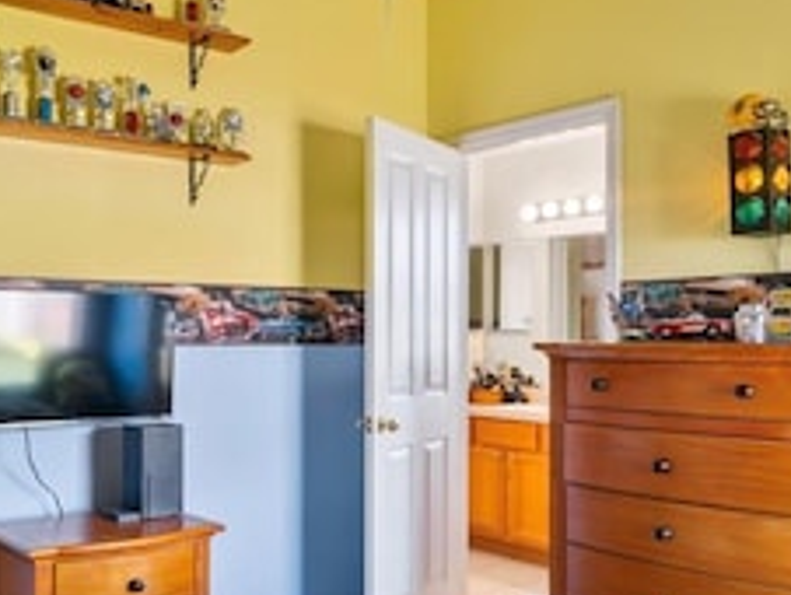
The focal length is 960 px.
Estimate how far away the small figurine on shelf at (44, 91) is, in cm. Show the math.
Edge pixels: (45, 50), (44, 123)
Physical size ≈ 24.6 cm
Size in pixels = √((45 − 44)² + (123 − 50)²) = 73 px
Distance from the camera = focal length × physical size ÷ size in pixels = 960 × 24.6 ÷ 73 = 323.5 cm
